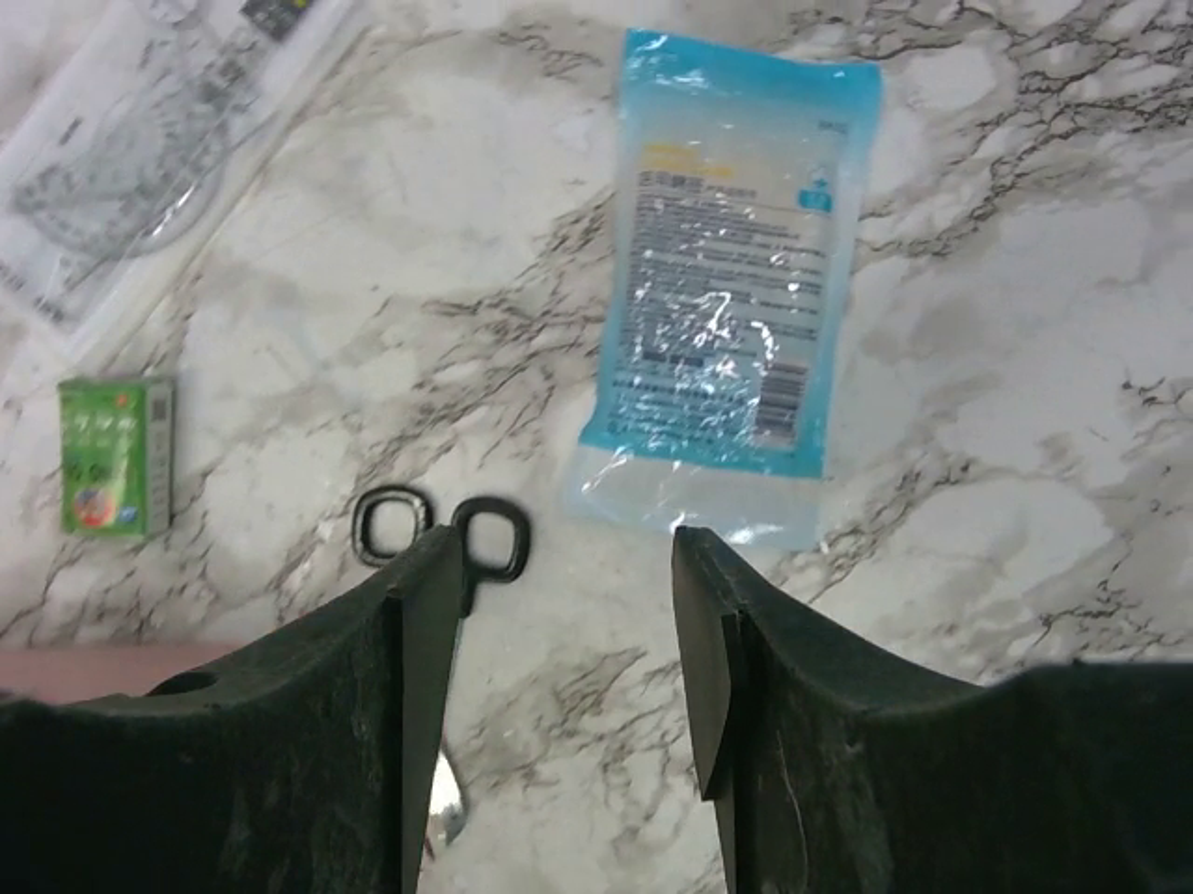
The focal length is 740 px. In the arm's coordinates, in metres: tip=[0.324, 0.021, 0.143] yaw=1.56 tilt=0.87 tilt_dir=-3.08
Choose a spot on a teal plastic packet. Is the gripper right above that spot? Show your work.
Teal plastic packet: at (742, 157)
Going straight down, the gripper lands at: (600, 495)
Error right in the image ≈ 0.052 m
Error up in the image ≈ 0.121 m
Image right, in the arm's axes = (cos(yaw), sin(yaw)) = (cos(1.56), sin(1.56)) = (0.011, 1.000)
Image up, in the arm's axes = (-sin(yaw), cos(yaw)) = (-1.000, 0.011)
Move = error right × image right + error up × image up = 0.052 × (0.011, 1.000) + 0.121 × (-1.000, 0.011) = (-0.120, 0.053) m
Goal = tip + move = (0.324, 0.021) + (-0.120, 0.053) = (0.204, 0.074) m
Length of the move = √((-0.120)² + 0.053²) = 0.131 m
Lined up (within 0.02 m)? 0.131 ≥ 0.02, so no
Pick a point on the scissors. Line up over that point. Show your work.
Scissors: at (416, 501)
Going straight down, the gripper lands at: (600, 495)
Error right in the image ≈ -0.069 m
Error up in the image ≈ -0.003 m
Image right, in the arm's axes = (cos(yaw), sin(yaw)) = (cos(1.56), sin(1.56)) = (0.011, 1.000)
Image up, in the arm's axes = (-sin(yaw), cos(yaw)) = (-1.000, 0.011)
Move = error right × image right + error up × image up = -0.069 × (0.011, 1.000) + (-0.003) × (-1.000, 0.011) = (0.002, -0.069) m
Goal = tip + move = (0.324, 0.021) + (0.002, -0.069) = (0.326, -0.048) m
Length of the move = √(0.002² + (-0.069)²) = 0.069 m
Lined up already (within 0.02 m)? 0.069 ≥ 0.02, so no
